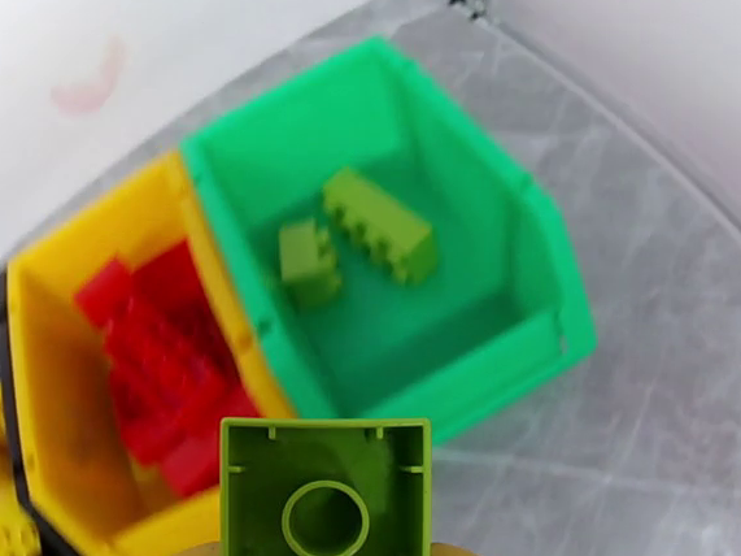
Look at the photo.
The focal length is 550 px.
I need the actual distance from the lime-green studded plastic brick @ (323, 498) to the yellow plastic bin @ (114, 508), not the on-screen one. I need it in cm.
The estimated distance from the yellow plastic bin @ (114, 508) to the lime-green studded plastic brick @ (323, 498) is 19.9 cm.
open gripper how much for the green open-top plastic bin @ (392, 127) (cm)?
The green open-top plastic bin @ (392, 127) has a width of 11.8 cm.
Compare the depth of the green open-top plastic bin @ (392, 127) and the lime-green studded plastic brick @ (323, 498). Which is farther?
Of the green open-top plastic bin @ (392, 127) and the lime-green studded plastic brick @ (323, 498), the more remote from the camera is the green open-top plastic bin.
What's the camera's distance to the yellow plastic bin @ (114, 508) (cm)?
The picture puts the yellow plastic bin @ (114, 508) at a depth of 23.5 cm.
